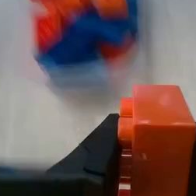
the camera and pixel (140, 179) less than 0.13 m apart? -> Yes.
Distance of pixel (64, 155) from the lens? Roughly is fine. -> 0.30 m.
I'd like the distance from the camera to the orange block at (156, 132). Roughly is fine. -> 0.07 m.
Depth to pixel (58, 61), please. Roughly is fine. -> 0.26 m.
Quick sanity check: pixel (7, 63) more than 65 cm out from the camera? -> No.
